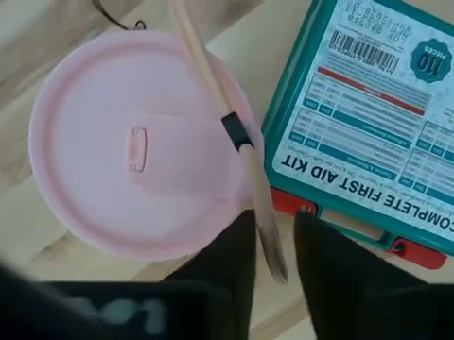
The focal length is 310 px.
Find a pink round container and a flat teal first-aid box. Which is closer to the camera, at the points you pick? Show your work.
Pink round container: at (135, 150), depth ≈ 12.0 cm
Flat teal first-aid box: at (409, 123), depth ≈ 15.8 cm
Compare the depths: 12.0 < 15.8
Closer to the camera: pink round container
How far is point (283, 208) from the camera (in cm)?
18.6
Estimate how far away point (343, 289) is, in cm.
6.4
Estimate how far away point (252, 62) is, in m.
0.20
